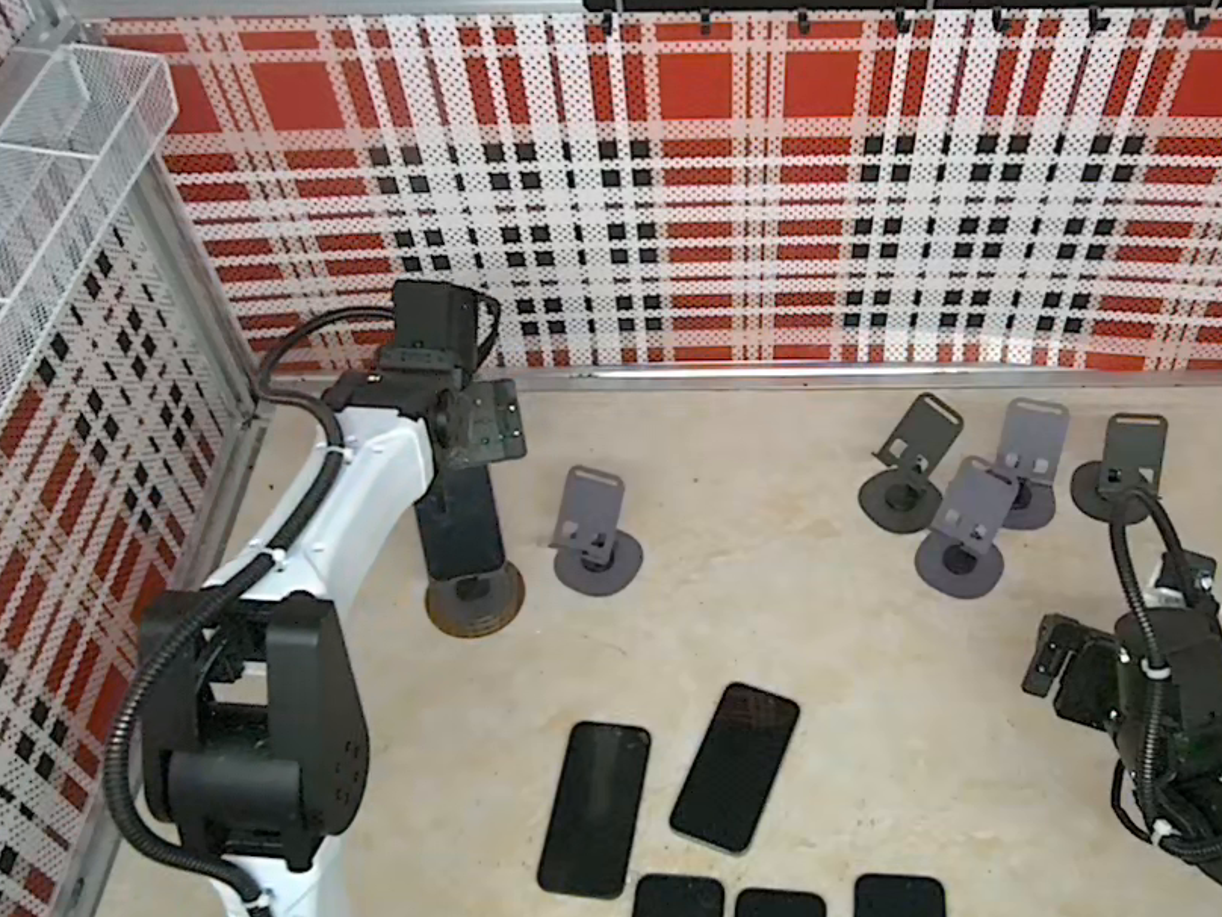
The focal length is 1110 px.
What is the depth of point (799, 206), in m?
1.126
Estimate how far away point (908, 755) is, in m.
0.951
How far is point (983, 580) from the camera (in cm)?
106.5
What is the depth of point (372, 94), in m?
1.008
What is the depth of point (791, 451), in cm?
118.1
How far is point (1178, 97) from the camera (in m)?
1.018
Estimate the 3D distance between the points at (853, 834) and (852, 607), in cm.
22.6
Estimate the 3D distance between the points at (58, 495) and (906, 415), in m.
0.758
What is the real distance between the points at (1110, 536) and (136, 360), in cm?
90.8
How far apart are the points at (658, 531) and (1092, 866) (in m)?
0.496
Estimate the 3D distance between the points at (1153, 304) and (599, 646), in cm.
70.8
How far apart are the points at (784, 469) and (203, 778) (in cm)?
70.6
